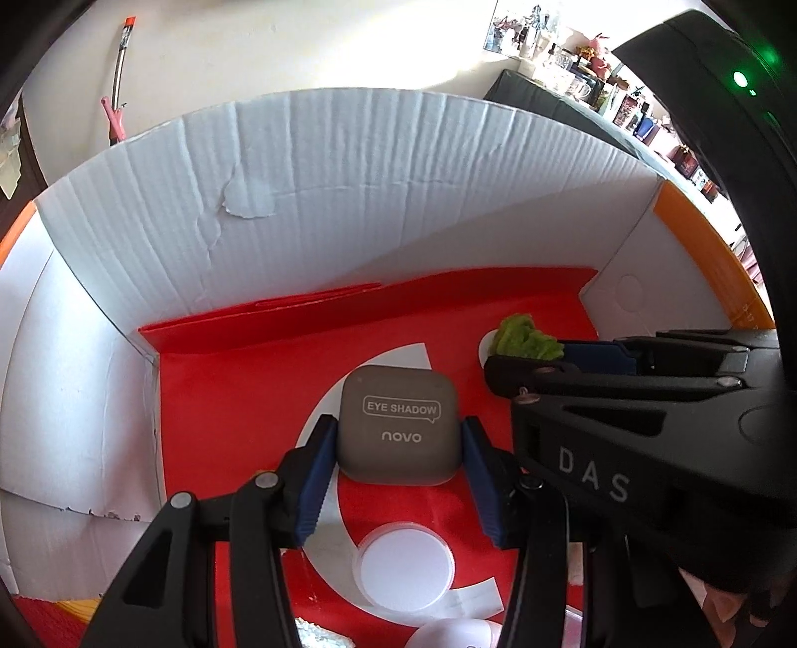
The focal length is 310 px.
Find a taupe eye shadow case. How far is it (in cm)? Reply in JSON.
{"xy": [399, 424], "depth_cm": 10.9}
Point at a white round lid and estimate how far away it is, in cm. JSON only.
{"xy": [404, 568], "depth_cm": 9.3}
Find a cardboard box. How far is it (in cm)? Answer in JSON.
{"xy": [349, 190], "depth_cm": 8.9}
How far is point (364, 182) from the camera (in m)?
0.088
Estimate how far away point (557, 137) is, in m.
0.084
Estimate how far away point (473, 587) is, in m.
0.095
